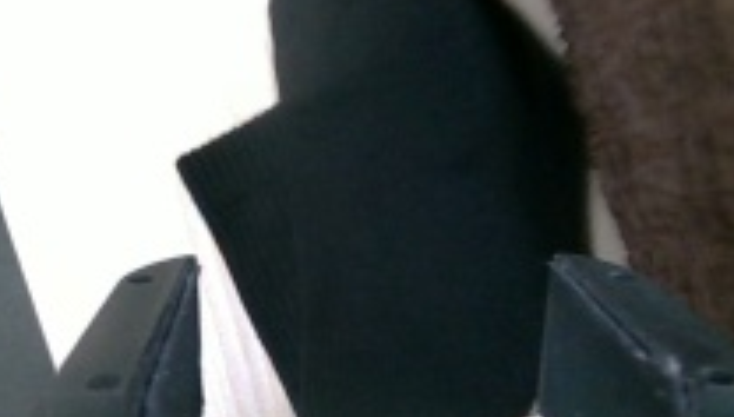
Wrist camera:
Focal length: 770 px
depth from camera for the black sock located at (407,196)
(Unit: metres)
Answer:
0.216m
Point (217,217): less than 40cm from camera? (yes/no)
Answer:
yes
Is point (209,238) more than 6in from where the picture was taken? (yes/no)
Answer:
yes
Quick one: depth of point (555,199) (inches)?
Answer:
8.6in
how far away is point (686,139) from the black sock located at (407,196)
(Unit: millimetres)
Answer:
83mm
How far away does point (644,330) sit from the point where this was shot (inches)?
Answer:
3.3in
